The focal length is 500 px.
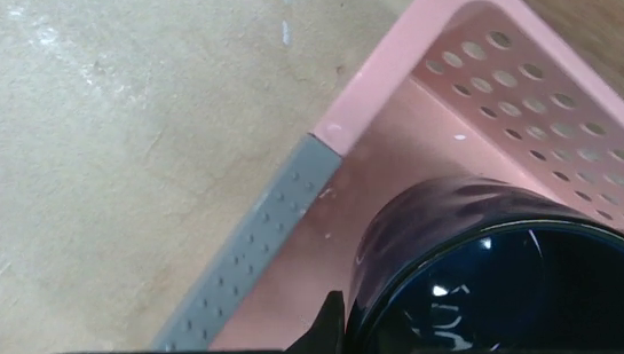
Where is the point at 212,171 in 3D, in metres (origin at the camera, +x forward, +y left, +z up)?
(0.205, 0.039, 0.002)

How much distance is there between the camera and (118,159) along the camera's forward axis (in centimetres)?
19.9

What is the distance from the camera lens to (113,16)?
0.195 metres

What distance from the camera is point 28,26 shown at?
19.2 cm

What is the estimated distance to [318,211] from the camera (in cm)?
21.1

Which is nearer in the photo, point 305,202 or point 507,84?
point 305,202

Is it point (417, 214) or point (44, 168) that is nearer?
point (417, 214)

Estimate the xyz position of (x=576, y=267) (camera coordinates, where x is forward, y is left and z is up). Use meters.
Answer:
(0.148, -0.083, -0.029)

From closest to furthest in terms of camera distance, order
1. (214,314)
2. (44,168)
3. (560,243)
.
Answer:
(214,314), (560,243), (44,168)

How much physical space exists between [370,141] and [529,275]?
3.35 inches

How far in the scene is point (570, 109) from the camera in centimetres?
15.3

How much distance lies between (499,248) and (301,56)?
109 millimetres

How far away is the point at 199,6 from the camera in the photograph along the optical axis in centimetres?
20.0

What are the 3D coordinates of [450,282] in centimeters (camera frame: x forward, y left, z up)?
(15.9, -4.6, -3.5)

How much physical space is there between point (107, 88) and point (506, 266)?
160mm

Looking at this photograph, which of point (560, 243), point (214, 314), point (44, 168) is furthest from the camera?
point (44, 168)

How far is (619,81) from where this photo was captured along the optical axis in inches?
8.54

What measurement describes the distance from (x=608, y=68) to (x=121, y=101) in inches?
8.32

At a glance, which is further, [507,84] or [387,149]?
[387,149]

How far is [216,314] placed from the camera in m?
0.125

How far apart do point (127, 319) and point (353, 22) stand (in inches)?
5.93

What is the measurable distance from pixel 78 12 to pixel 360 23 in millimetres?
108

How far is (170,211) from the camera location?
0.204m
